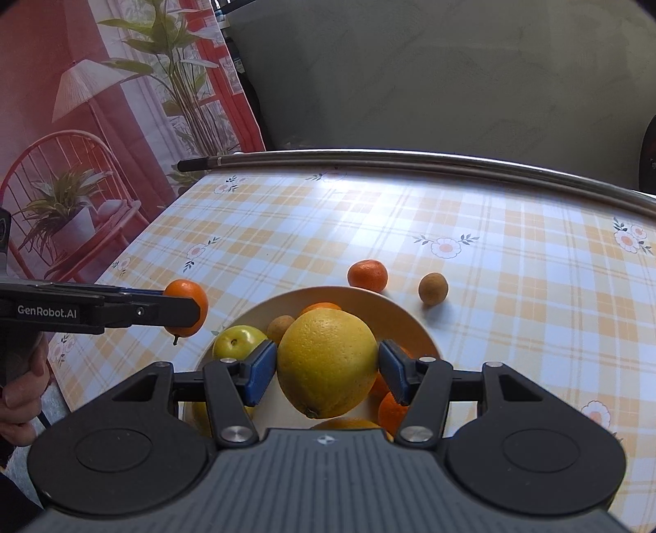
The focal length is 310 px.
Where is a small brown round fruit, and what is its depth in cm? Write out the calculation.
Pixel: (433, 289)
Edges: (426, 274), (440, 303)
Size in pixels = √((440 − 426)² + (303 − 274)²) = 32 px
Real size ≈ 2.7 cm
Distance = focal length × real size ÷ size in pixels = 310 × 2.7 ÷ 32 = 26.2 cm
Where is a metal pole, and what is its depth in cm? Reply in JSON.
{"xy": [410, 158], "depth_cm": 39.8}
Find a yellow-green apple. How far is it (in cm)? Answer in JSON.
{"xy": [238, 342], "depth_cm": 21.5}
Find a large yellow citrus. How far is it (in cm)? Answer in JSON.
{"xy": [328, 361], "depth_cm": 12.1}
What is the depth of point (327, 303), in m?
0.237
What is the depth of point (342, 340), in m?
0.127
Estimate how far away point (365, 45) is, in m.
1.077
